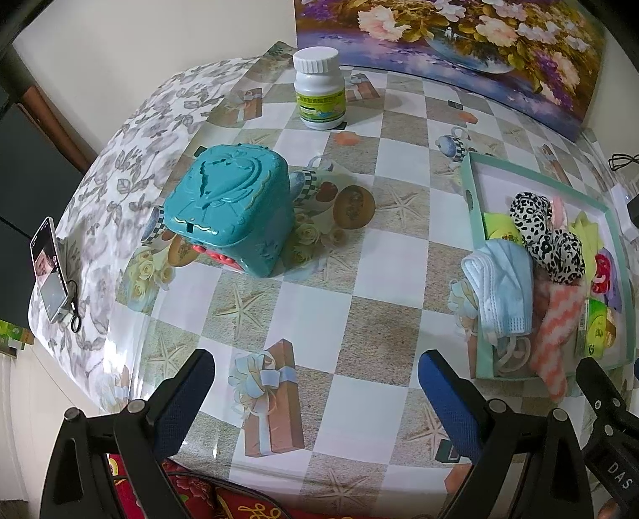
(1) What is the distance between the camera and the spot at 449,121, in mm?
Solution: Its depth is about 299 mm.
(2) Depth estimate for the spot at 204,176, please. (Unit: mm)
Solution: Depth: 166 mm.
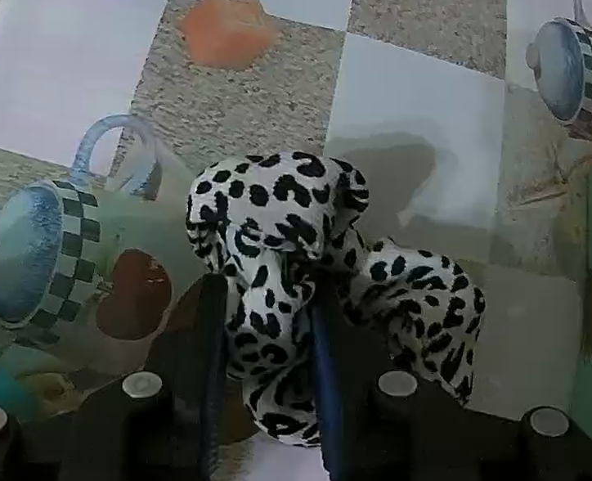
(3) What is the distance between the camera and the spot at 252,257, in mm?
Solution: Its depth is about 108 mm.
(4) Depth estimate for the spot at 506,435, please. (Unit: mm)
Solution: Depth: 75 mm.
